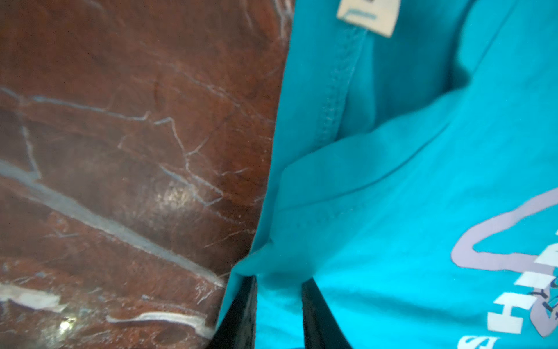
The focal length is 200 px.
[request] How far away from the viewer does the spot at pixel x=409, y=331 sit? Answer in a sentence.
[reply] Relative to the camera, the spot at pixel x=409, y=331 sits at a depth of 0.120 m.
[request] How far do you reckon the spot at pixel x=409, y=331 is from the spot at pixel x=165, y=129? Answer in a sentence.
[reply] Measured in 3D, the distance from the spot at pixel x=409, y=331 to the spot at pixel x=165, y=129 is 0.168 m.
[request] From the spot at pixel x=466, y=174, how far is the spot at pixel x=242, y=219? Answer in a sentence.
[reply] The vector from the spot at pixel x=466, y=174 to the spot at pixel x=242, y=219 has a length of 0.093 m.
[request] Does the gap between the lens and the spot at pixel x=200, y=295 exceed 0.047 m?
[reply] yes
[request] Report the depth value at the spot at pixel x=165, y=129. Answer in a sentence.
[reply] The spot at pixel x=165, y=129 lies at roughly 0.067 m from the camera.
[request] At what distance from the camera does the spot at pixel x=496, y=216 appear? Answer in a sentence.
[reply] In this image, the depth of the spot at pixel x=496, y=216 is roughly 0.090 m.
